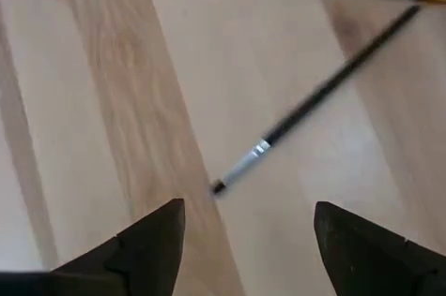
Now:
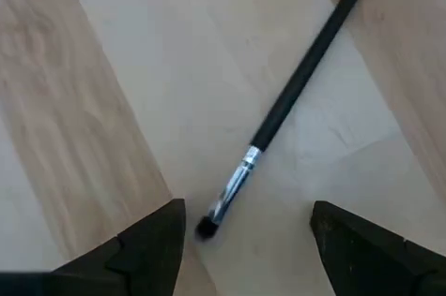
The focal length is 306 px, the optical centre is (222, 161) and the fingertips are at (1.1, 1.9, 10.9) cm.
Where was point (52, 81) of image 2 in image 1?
[135, 82]
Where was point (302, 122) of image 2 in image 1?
[304, 130]
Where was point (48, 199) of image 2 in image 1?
[120, 158]
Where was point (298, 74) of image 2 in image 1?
[307, 102]
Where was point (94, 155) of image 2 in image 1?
[156, 136]
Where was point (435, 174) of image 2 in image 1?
[401, 181]
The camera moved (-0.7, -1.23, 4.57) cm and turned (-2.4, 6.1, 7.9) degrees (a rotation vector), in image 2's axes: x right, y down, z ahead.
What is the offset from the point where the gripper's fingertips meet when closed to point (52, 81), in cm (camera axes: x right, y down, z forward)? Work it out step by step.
Match in image 1: (135, 82)
Lens distortion: small
With the camera's turn undone = (135, 82) rotated by (2.4, -6.1, -7.9) degrees = (86, 81)
Shift in x = 86 - 52 = 34 px
Pixels from centre = 86 - 222 = -136 px
Depth = (focal length * move right - pixels from centre * move ahead) / shift = (306 * (-0.7) - (-136) * 4.57) / 34 = (-214.2 - (-621.52)) / 34 = 407.32 / 34 = 12.0 cm
Right of the camera = (x - centre x) * depth / focal length = (52 - 222) * 12.0 / 306 = -6.7 cm
Down from the camera = (y - centre y) * depth / focal length = (81 - 161) * 12.0 / 306 = -3.1 cm
From the fingertips = (right, down, depth) - fingertips = (-6.7, -3.1, 12.0) - (1.1, 1.9, 10.9) = (-7.8, -5.0, 1.1) cm
Between the fingers? no
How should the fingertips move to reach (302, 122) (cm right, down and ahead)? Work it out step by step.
Match in image 1: (304, 130)
Lens distortion: small
With the camera's turn undone = (304, 130) rotated by (2.4, -6.1, -7.9) degrees = (265, 109)
Shift in x = 265 - 302 = -37 px
Pixels from centre = 265 - 222 = 43 px
Depth = (focal length * move right - pixels from centre * move ahead) / shift = (306 * (-0.7) - 43 * 4.57) / (-37) = (-214.2 - 196.51) / (-37) = -410.71 / (-37) = 11.1 cm
Right of the camera = (x - centre x) * depth / focal length = (302 - 222) * 11.1 / 306 = 2.9 cm
Down from the camera = (y - centre y) * depth / focal length = (122 - 161) * 11.1 / 306 = -1.4 cm
From the fingertips = (right, down, depth) - fingertips = (2.9, -1.4, 11.1) - (1.1, 1.9, 10.9) = (1.8, -3.3, 0.2) cm
Between the fingers? no
